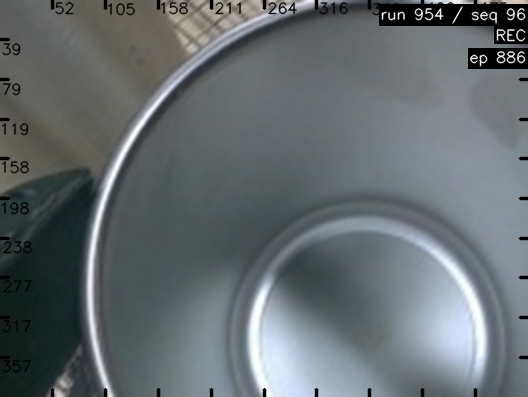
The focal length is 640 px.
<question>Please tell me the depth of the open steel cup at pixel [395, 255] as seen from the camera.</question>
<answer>Approx. 111 millimetres</answer>
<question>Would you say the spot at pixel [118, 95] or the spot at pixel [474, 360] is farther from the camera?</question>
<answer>The spot at pixel [118, 95]</answer>
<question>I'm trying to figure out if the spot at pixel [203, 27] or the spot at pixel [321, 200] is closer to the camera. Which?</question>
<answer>The spot at pixel [321, 200]</answer>
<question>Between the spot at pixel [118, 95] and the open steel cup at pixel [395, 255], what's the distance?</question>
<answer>Approx. 78 millimetres</answer>
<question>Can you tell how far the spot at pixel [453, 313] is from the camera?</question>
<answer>Approx. 106 millimetres</answer>
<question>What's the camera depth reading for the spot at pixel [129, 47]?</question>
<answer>Approx. 148 millimetres</answer>
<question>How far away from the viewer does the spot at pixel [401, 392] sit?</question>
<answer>Approx. 105 millimetres</answer>
